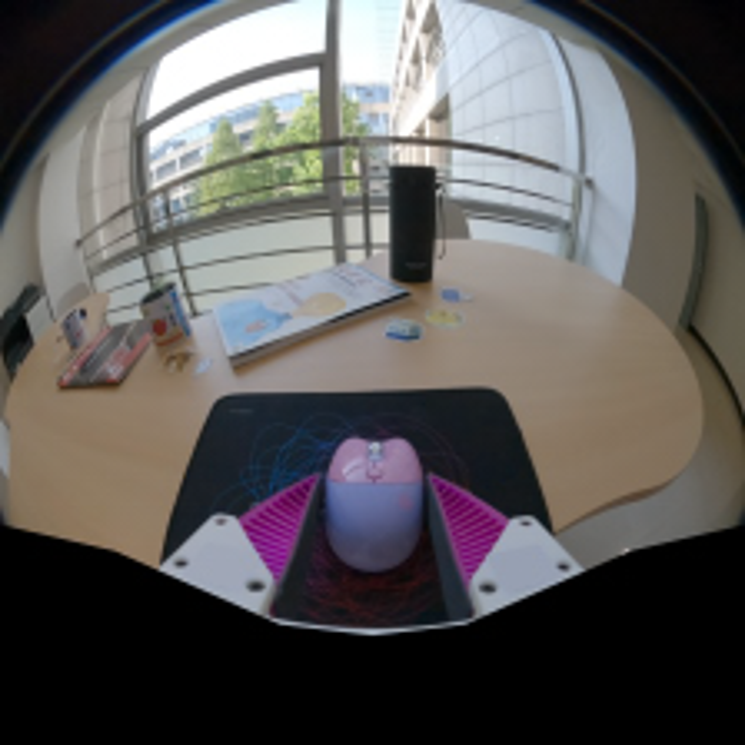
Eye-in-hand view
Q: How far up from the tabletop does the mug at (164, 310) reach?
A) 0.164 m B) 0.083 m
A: B) 0.083 m
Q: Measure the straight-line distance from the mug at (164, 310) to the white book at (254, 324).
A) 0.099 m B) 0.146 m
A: B) 0.146 m
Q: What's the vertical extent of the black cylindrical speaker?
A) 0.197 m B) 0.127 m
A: A) 0.197 m
